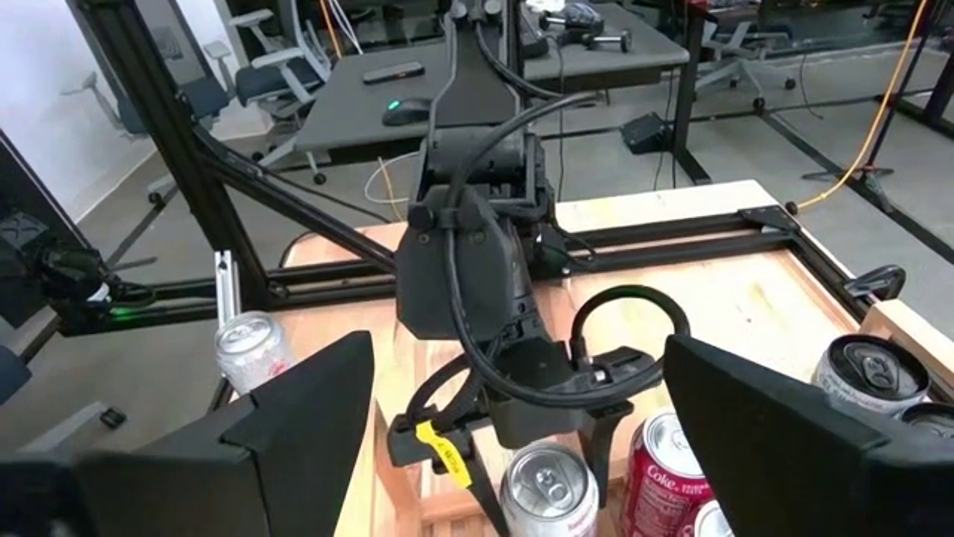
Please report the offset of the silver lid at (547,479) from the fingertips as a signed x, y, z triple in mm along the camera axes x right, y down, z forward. [30, 121, 209]
